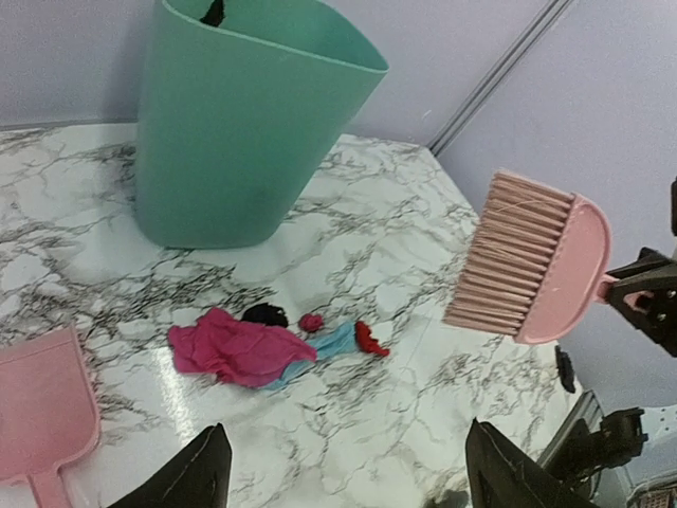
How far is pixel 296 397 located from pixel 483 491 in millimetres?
295

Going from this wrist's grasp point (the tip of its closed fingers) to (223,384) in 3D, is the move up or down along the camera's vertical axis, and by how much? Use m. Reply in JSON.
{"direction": "down", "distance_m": 0.067}

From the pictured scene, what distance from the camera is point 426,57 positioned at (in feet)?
2.07

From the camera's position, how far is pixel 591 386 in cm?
64.9

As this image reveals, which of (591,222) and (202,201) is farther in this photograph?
(202,201)

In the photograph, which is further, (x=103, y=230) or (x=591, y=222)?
(x=103, y=230)

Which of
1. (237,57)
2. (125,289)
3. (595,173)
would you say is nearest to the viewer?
(237,57)

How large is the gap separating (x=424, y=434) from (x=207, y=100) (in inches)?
16.31

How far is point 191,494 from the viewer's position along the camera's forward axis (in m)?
0.07

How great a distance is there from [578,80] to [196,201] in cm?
78.5

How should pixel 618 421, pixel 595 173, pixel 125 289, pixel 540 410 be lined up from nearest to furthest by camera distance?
pixel 125 289 < pixel 618 421 < pixel 540 410 < pixel 595 173

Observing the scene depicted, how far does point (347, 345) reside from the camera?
1.349 feet

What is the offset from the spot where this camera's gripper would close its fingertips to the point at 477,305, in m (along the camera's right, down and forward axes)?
(0.094, -0.022, 0.149)

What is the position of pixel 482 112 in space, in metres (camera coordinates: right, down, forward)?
(0.347, -0.374, 0.803)

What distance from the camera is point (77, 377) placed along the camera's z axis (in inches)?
9.74

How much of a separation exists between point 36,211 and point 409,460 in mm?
521

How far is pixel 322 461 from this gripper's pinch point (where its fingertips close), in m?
0.27

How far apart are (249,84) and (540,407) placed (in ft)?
2.06

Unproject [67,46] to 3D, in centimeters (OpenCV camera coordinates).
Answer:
(-36.8, -28.5, 31.3)

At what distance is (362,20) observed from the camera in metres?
0.50

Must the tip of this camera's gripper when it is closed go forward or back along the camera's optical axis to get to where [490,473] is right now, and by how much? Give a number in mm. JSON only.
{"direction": "back", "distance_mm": 19}

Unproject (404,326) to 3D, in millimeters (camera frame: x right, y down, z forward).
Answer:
(81, 89, 479)

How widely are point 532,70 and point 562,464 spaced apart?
32.38 inches

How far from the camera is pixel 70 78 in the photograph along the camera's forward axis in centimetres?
35.3

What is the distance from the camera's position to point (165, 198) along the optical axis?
12.15 inches

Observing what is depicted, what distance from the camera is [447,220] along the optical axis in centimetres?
70.3
